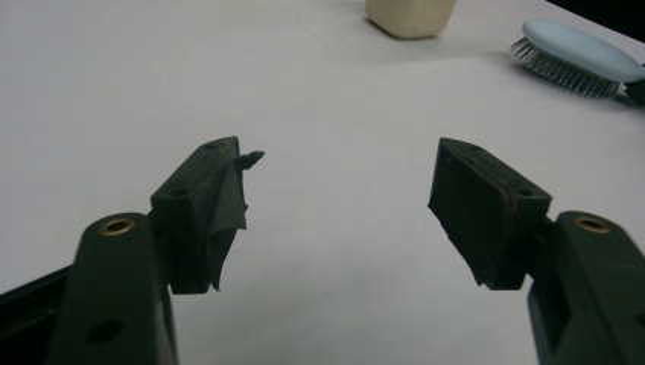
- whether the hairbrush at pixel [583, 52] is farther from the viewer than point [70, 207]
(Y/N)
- Y
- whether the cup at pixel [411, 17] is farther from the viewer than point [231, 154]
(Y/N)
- Y
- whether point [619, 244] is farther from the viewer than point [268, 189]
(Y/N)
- N
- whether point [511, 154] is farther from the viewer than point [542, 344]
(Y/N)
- Y
